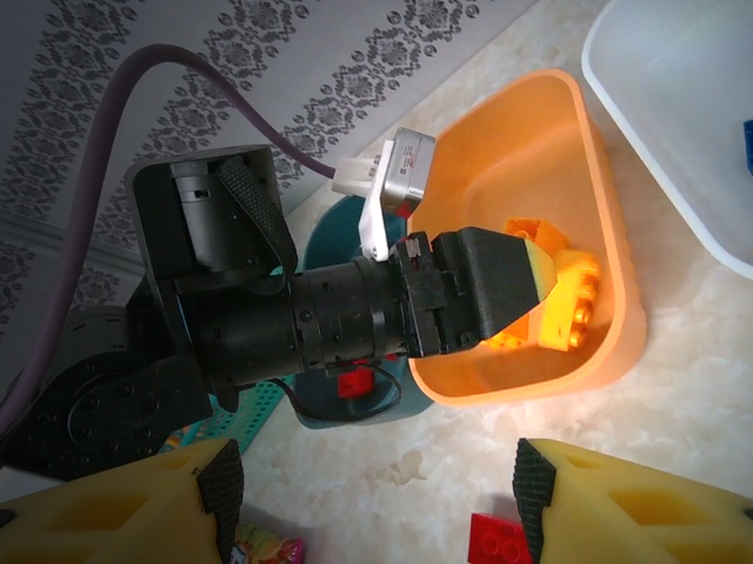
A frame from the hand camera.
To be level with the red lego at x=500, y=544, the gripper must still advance 12.9 cm.
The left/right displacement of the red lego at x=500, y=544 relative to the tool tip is 8.1 cm right.
